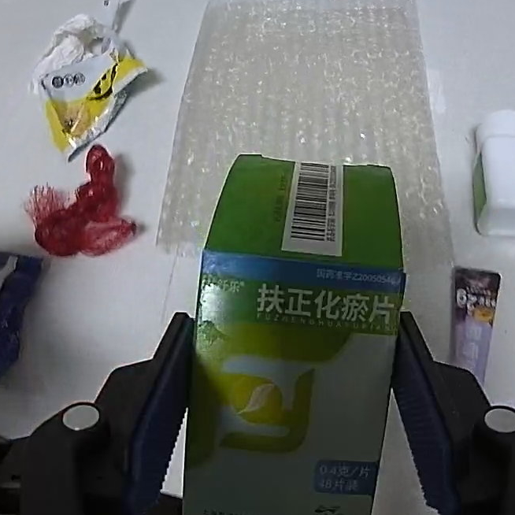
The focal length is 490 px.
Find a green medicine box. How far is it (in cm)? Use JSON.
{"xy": [300, 289], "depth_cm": 10.8}
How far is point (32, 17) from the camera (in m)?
0.44
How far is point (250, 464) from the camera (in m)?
0.10
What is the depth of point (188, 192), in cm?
30.5
